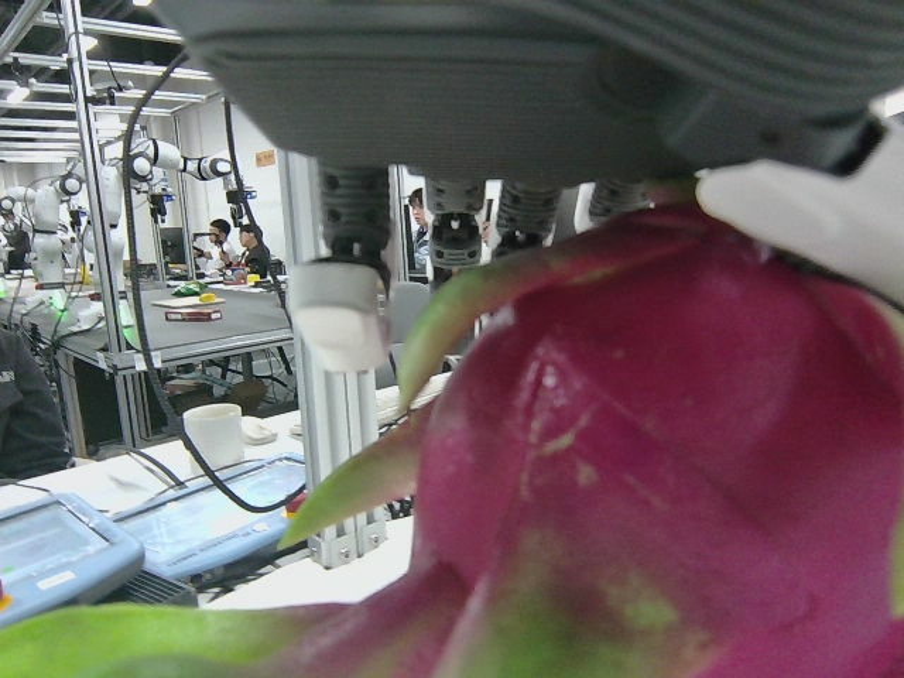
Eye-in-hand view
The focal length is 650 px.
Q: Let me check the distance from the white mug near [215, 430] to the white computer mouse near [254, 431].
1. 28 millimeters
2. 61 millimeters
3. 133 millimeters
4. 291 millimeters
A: 3
